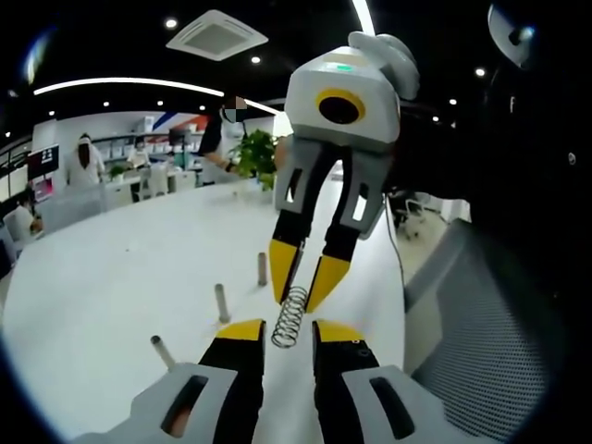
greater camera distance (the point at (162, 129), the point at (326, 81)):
The point at (162, 129).
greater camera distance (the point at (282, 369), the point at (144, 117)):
The point at (144, 117).
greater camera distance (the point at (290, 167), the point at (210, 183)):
The point at (210, 183).
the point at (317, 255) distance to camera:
0.425 metres.
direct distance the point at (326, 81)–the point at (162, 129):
5.220 metres.
